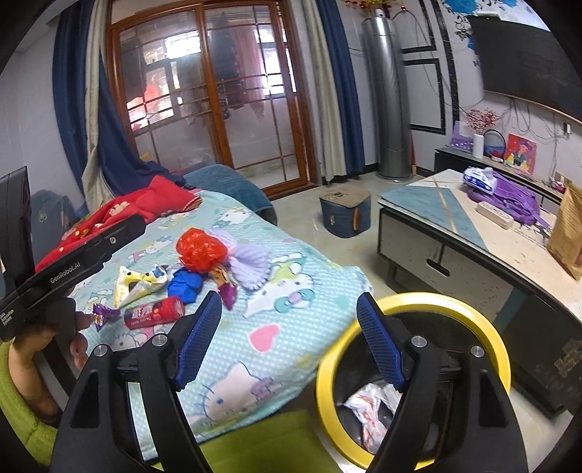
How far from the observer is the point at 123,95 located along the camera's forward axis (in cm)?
117.3

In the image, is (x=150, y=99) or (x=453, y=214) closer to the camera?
(x=453, y=214)

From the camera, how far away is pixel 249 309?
0.870ft

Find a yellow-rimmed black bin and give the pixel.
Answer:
[484, 328]

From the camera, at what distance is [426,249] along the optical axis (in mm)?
674

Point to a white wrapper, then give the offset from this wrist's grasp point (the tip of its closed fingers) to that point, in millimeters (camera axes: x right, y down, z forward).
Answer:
[367, 408], offset (153, 294, 194)

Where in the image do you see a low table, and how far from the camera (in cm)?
(455, 233), 54.6 cm

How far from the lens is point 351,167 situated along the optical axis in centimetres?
212.0

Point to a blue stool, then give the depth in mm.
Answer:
(344, 211), 1281 mm

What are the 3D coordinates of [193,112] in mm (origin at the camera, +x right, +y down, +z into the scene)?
(-815, -1076, 1565)

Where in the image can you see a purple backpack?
[509,200]

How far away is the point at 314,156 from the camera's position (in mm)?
2161

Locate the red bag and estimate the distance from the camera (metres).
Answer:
(200, 249), 0.295 metres

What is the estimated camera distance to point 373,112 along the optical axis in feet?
6.717

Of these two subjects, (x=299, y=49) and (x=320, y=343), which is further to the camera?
(x=299, y=49)

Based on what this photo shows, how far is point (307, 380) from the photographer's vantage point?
0.230 meters

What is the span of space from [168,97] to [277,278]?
1.941 m

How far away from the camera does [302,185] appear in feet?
7.591

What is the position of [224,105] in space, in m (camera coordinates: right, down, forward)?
(-0.569, -1.180, 1.663)

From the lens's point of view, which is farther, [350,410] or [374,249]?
[374,249]

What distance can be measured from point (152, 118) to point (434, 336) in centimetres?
214.4

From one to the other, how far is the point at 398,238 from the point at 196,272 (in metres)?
0.740

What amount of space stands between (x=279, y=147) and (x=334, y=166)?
0.575 m
